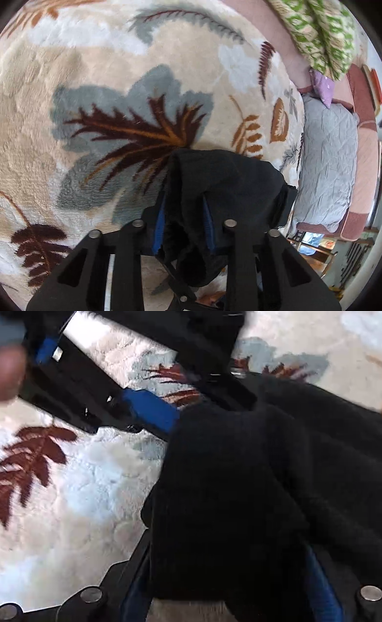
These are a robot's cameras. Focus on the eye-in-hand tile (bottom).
> Tell me: the surface at (186, 613) or the plush leaf-patterned blanket seen at (33, 492), which is nearer the camera?
Options: the surface at (186, 613) | the plush leaf-patterned blanket seen at (33, 492)
the surface at (186, 613)
> the camera and the surface at (135, 373) more than 10 cm apart?
Options: No | Yes
Yes
> Camera distance of the surface at (78, 601)?
Options: 7.5 cm | 4.0 cm
7.5 cm
> What's the camera's distance to the surface at (25, 562)?
Options: 30.9 cm | 6.7 cm | 14.4 cm
14.4 cm
